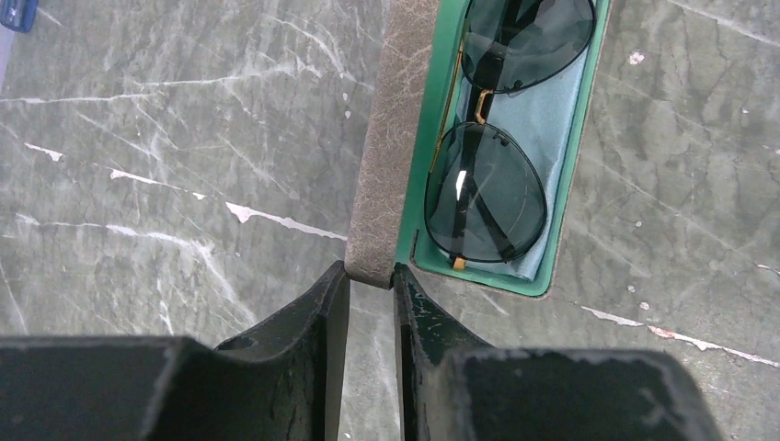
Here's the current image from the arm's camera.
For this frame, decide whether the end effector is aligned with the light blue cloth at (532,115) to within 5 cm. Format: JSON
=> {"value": false}
